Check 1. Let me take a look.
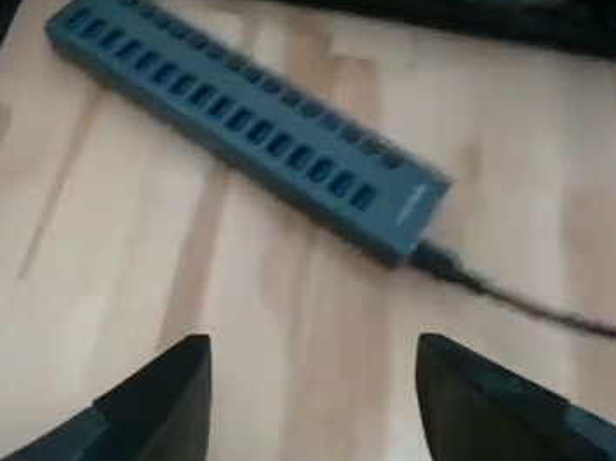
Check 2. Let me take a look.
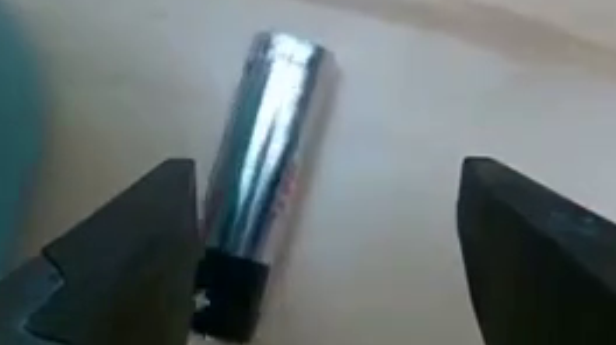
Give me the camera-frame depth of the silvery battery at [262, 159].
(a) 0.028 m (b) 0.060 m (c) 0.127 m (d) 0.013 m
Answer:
c
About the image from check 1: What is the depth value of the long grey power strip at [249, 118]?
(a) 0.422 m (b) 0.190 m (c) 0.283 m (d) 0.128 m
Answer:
c
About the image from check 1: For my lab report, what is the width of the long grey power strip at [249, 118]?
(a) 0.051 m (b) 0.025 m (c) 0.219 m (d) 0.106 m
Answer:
a
